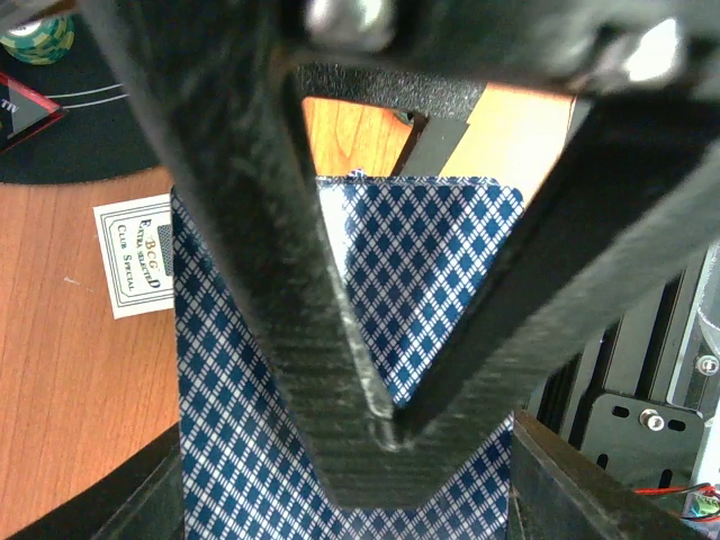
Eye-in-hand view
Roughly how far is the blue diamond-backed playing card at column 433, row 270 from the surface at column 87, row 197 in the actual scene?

26.3 centimeters.

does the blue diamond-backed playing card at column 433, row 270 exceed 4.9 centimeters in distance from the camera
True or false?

True.

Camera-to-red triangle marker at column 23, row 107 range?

25.6 centimeters.

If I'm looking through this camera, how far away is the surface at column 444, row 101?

12.1 centimeters.

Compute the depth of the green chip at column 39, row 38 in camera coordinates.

24.2 centimeters.

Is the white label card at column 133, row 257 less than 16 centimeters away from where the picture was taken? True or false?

False.

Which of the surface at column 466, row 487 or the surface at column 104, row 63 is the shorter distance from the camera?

The surface at column 466, row 487.

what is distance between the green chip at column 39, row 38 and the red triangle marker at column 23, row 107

4.1 centimeters.

